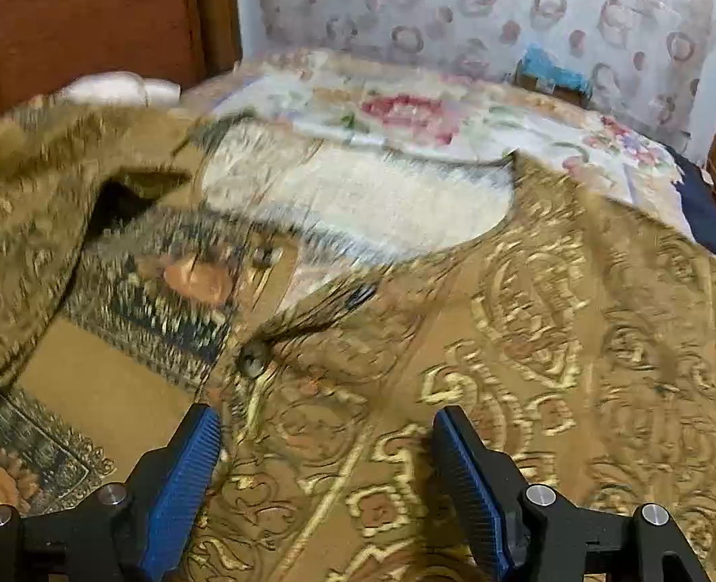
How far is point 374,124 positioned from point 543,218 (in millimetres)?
757

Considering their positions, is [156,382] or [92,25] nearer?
[156,382]

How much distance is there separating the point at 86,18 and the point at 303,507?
1.04 metres

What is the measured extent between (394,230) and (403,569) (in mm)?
148

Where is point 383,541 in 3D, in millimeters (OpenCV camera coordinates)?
(9, 72, 106)

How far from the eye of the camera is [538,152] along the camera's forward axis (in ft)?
2.81

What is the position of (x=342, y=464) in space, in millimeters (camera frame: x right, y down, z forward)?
(-4, 53, 121)

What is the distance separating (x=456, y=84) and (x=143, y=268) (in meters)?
1.17

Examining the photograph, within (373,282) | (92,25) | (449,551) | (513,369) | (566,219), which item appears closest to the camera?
(449,551)

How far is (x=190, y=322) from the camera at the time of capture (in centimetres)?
15.2

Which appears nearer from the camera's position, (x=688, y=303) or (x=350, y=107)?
(x=688, y=303)

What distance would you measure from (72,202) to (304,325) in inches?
5.71

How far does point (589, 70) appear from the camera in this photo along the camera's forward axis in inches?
56.89

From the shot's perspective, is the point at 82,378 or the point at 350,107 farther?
the point at 350,107

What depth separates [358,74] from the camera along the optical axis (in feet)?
3.69

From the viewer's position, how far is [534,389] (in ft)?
0.47

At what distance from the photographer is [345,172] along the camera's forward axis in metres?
0.23

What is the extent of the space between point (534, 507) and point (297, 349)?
9.8 cm

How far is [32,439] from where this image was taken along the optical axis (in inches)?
4.59

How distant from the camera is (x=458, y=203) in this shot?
21.8 cm

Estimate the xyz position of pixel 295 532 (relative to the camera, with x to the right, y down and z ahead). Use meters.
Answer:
(-0.017, 0.070, 0.106)

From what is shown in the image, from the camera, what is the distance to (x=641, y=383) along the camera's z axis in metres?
0.14

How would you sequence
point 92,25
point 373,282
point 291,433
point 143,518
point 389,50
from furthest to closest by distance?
1. point 389,50
2. point 92,25
3. point 373,282
4. point 291,433
5. point 143,518
